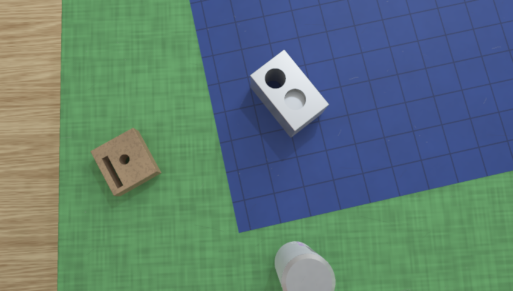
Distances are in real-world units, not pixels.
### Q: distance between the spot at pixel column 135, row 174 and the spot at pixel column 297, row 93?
9.0 inches

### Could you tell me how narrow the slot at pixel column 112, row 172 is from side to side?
0.3 inches

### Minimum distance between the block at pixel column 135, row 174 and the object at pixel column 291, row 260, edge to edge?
7.2 inches

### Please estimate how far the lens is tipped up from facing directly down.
8°

